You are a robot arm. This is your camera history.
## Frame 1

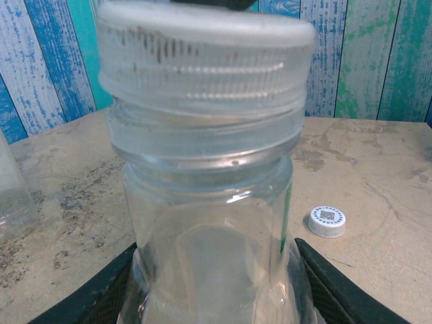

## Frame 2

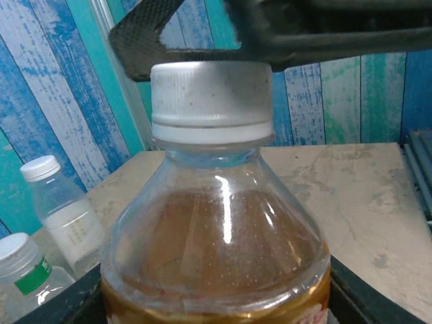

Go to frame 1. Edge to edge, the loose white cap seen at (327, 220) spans 30 millimetres.
